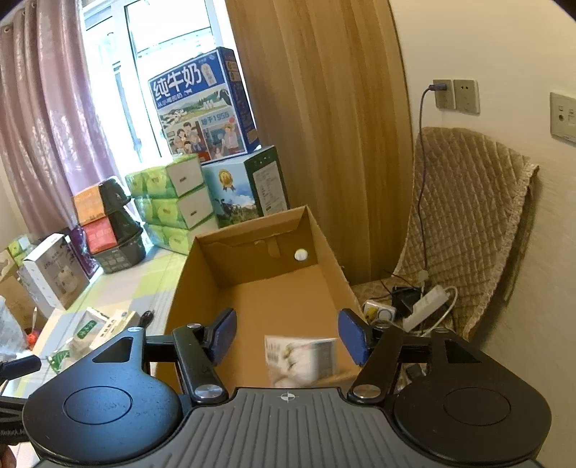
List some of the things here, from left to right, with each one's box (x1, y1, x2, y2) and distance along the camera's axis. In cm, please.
1. black plastic basket: [93, 228, 146, 274], 69.2 cm
2. green tissue pack: [125, 154, 203, 198], 56.0 cm
3. green tissue pack: [134, 185, 213, 229], 60.4 cm
4. green tissue pack: [144, 213, 218, 255], 66.4 cm
5. blue milk carton box: [149, 47, 259, 162], 56.6 cm
6. brown cardboard box: [166, 207, 361, 393], 54.0 cm
7. blue milk carton box: [202, 146, 289, 228], 62.0 cm
8. black power adapter: [391, 287, 421, 318], 77.2 cm
9. beige quilted chair cover: [395, 127, 537, 339], 51.1 cm
10. white power strip: [402, 285, 449, 332], 64.8 cm

